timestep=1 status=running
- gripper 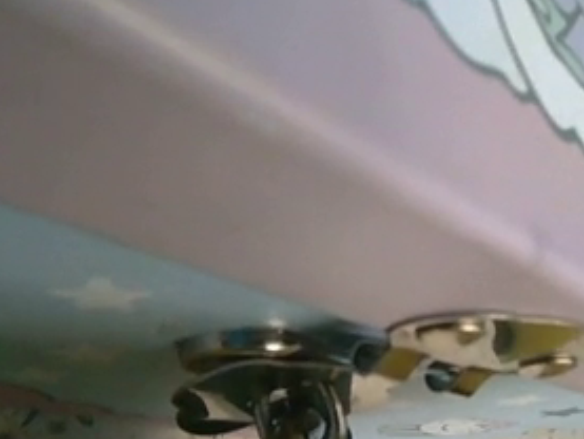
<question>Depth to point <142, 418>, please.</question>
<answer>Its depth is about 11.3 cm.</answer>
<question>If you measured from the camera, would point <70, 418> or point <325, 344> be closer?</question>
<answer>Point <325, 344> sits closer.</answer>
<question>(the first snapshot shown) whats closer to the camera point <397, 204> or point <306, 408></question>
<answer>It's point <397, 204>.</answer>
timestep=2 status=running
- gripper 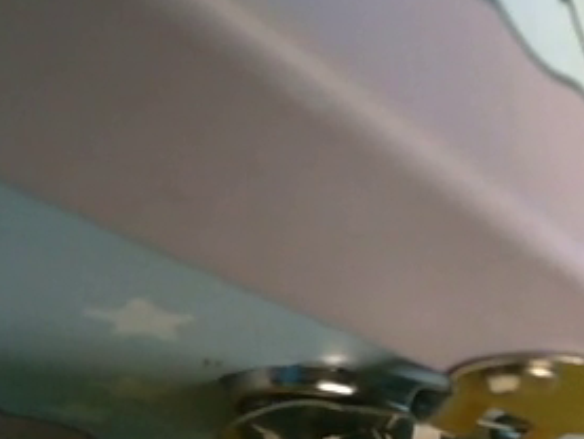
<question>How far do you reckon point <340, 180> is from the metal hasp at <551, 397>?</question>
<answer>About 3.5 cm, straight-line.</answer>
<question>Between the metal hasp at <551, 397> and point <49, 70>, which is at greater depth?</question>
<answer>the metal hasp at <551, 397></answer>
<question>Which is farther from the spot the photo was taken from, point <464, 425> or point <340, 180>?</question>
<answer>I'd go with point <464, 425>.</answer>
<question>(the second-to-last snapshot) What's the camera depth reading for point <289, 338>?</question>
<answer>Close to 6.4 cm.</answer>
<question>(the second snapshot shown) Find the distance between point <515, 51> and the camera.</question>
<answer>It's roughly 4.9 cm from the lens.</answer>
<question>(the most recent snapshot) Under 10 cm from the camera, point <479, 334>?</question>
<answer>Yes</answer>
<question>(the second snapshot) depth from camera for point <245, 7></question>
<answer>That's 3.4 cm.</answer>
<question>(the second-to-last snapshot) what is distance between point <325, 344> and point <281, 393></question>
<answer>~1.1 cm</answer>
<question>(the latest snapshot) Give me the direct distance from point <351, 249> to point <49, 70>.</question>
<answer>2.0 cm or so.</answer>
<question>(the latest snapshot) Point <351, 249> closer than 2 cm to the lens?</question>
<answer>No</answer>
